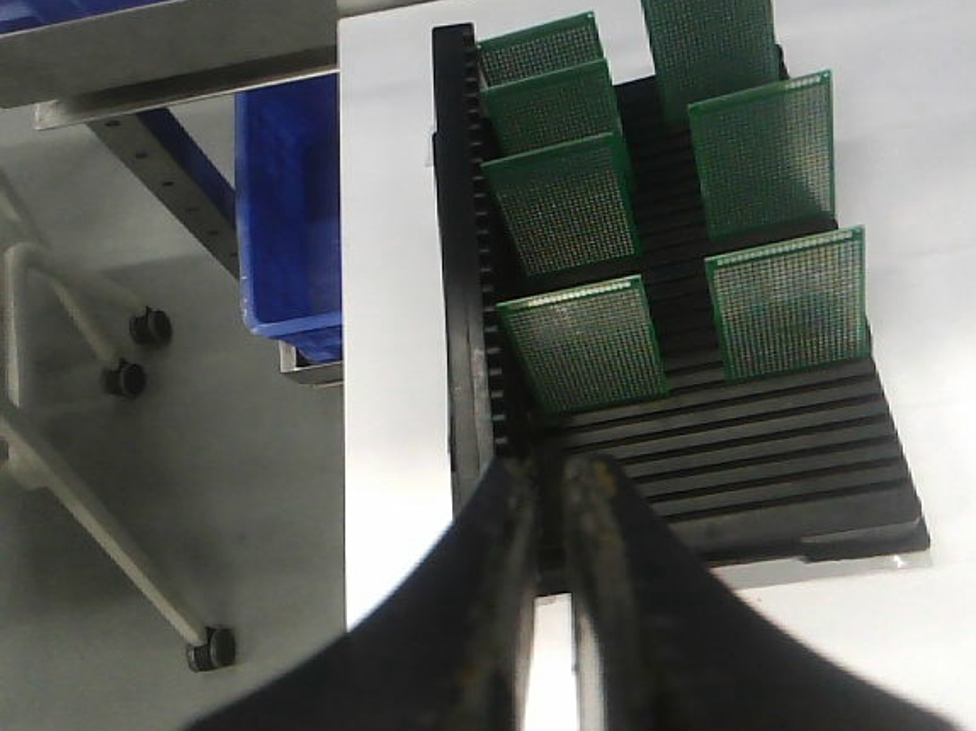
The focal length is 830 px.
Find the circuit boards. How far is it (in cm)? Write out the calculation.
Position in the image: (582, 344)
Opposite edges: (522, 361), (655, 334)
Size in pixels = √((655 − 522)² + (361 − 334)²) = 136 px
Real size ≈ 5.8 cm
Depth = focal length × real size ÷ size in pixels = 830 × 5.8 ÷ 136 = 35.4 cm
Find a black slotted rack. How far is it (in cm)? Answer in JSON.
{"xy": [749, 446], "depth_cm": 35.9}
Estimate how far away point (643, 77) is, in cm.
45.9
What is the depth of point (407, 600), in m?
0.081
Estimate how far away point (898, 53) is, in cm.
47.1
